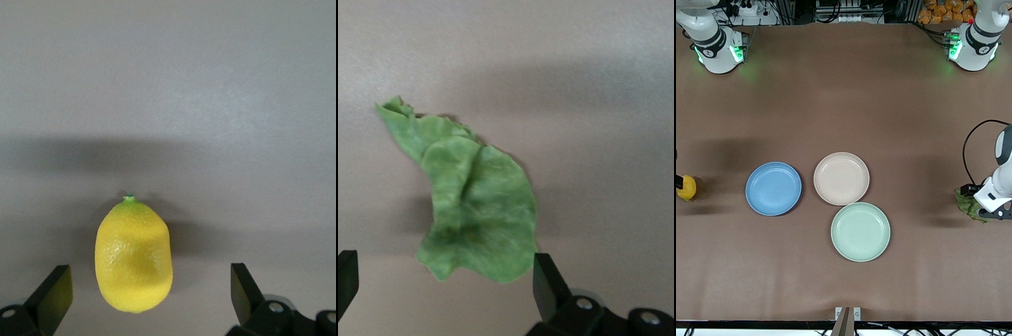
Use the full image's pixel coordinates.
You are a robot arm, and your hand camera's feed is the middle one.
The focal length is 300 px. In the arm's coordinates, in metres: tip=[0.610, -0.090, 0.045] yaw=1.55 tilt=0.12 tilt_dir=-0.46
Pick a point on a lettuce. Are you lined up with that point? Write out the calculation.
Lettuce: at (474, 206)
Spot straight below the gripper: (451, 242)
Offset right in the image ≈ 0.016 m
Offset up in the image ≈ 0.021 m
Image right, in the arm's axes = (cos(yaw), sin(yaw)) = (cos(1.55), sin(1.55)) = (0.021, 1.000)
Image up, in the arm's axes = (-sin(yaw), cos(yaw)) = (-1.000, 0.021)
Move = offset right × image right + offset up × image up = 0.016 × (0.021, 1.000) + 0.021 × (-1.000, 0.021) = (-0.021, 0.016) m
New position = tip + move = (0.610, -0.090) + (-0.021, 0.016) = (0.589, -0.074) m
Length of the move = √((-0.021)² + 0.016²) = 0.026 m
Lined up (within 0.02 m)? 0.026 ≥ 0.02, so no
